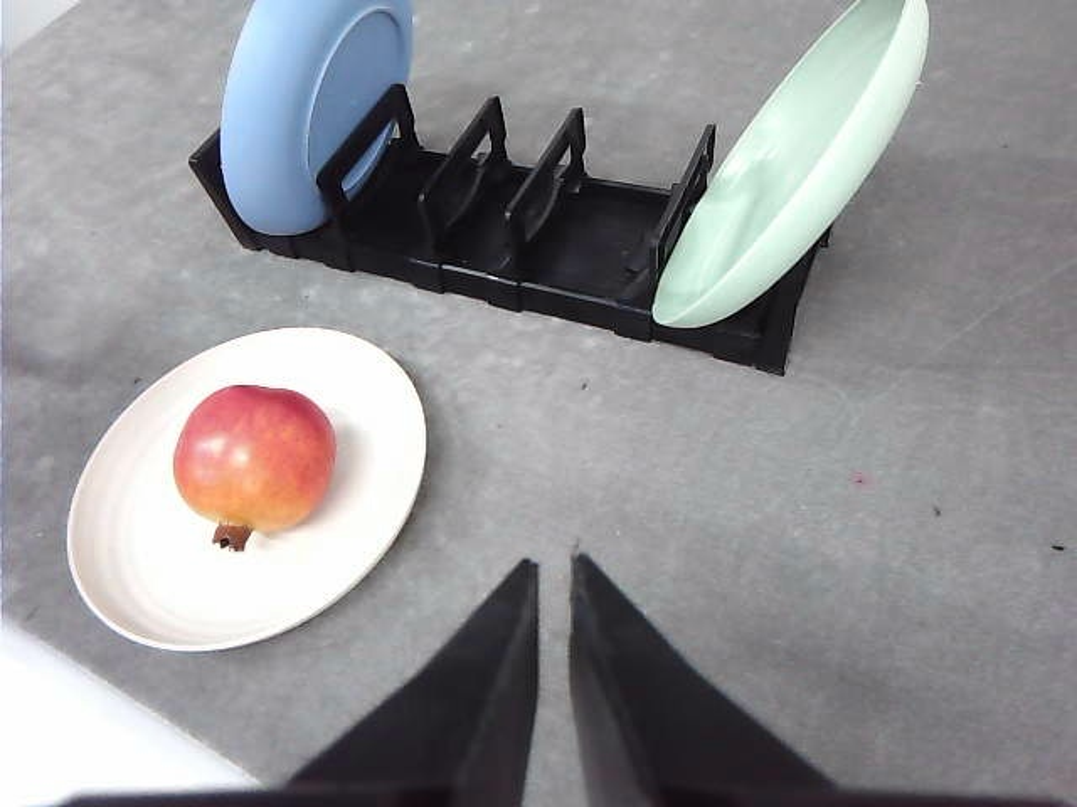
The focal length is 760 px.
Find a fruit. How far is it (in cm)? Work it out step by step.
Position in the image: (256, 449)
Opposite edges: (221, 390), (289, 526)
Size in pixels = sqrt((289 - 221)^2 + (526 - 390)^2) = 152 px
True size ≈ 7.7 cm
Distance = focal length * true size / size in pixels = 760 * 7.7 / 152 = 38.5 cm
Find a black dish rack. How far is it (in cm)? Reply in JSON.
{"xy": [551, 239], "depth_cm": 51.4}
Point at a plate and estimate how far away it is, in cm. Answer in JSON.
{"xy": [152, 572], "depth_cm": 40.8}
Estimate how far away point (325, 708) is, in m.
0.363
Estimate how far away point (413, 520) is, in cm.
41.5
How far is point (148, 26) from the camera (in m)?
0.784
